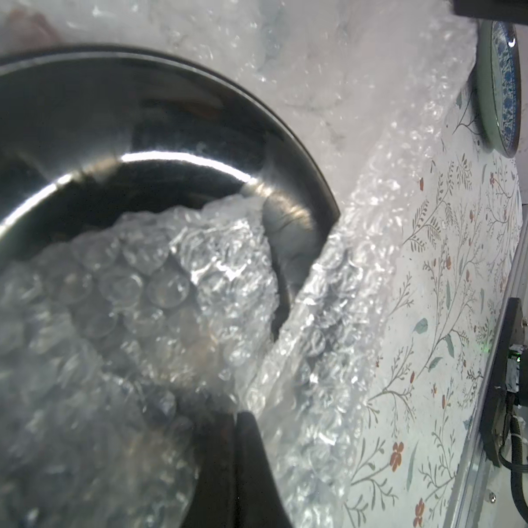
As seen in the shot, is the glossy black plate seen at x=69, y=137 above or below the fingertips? above
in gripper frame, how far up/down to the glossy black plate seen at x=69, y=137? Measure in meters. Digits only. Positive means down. -0.081
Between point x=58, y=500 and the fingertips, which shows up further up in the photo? the fingertips
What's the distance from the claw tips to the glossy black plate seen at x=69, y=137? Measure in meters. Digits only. 0.093
